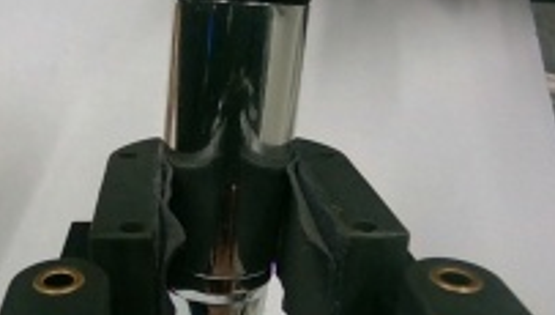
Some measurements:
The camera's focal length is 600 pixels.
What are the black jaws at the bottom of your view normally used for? Gripping and holding objects
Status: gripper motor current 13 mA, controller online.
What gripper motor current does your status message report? 13 mA
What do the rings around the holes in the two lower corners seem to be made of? Brass-coloured metal
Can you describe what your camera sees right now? I see a shiny, dark cylindrical object held upright between two black gripper jaws. The jaws have dark padding that bends around the object, and there are brass-coloured rings in the lower corners. Behind it all is a mostly plain, pale surface.
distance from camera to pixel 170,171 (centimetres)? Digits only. 9
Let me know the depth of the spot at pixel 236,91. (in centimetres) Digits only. 9
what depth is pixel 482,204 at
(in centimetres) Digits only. 27
